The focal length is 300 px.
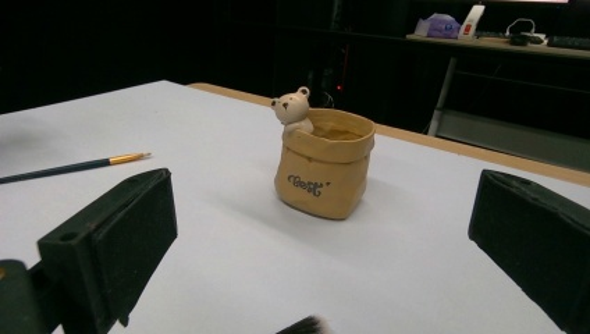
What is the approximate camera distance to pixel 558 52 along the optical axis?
918mm

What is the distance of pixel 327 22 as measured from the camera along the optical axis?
1.941 meters

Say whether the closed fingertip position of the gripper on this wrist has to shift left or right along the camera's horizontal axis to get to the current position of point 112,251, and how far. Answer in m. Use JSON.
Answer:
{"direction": "left", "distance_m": 0.044}

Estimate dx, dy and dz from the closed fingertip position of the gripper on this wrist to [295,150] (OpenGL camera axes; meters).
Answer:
(-0.007, 0.019, -0.133)

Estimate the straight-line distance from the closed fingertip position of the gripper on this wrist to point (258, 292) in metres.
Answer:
0.119

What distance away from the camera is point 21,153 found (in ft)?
1.153

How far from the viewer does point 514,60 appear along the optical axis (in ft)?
2.862

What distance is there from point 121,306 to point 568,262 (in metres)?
0.092

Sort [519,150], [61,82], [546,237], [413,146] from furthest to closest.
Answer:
[519,150] > [61,82] > [413,146] > [546,237]

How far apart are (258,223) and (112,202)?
19.7cm

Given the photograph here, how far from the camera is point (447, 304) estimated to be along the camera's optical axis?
0.193m

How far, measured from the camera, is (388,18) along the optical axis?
147.0 cm

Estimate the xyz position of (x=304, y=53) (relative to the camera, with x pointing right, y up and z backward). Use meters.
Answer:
(0.054, 0.599, -1.599)

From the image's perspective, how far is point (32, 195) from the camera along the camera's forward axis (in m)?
0.283

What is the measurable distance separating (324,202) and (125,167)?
23.0 cm

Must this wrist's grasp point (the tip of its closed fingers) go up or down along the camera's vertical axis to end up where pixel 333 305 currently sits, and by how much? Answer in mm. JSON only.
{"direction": "down", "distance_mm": 81}

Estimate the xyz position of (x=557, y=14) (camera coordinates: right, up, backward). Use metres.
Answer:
(1.118, 0.646, -1.278)

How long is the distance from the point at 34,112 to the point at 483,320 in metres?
0.620

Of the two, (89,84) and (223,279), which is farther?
(89,84)

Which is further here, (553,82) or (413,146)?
(553,82)

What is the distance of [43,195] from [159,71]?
1.246 meters

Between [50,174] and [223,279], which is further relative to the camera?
[50,174]

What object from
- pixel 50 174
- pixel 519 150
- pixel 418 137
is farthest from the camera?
pixel 519 150

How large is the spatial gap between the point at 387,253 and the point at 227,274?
12.0 centimetres

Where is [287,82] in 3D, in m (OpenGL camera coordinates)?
(-0.035, 0.452, -1.630)

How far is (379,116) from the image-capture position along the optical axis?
5.695 ft

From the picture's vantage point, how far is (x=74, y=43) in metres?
1.064
